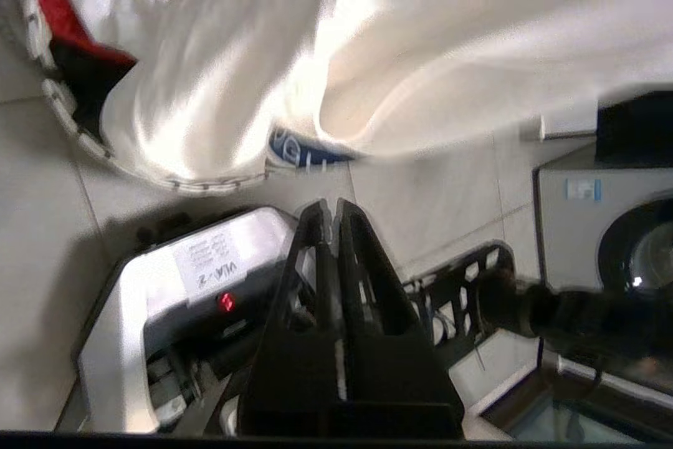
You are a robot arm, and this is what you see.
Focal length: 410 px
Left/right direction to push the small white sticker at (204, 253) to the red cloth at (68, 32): left.
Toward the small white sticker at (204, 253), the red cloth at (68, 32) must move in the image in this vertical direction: down.
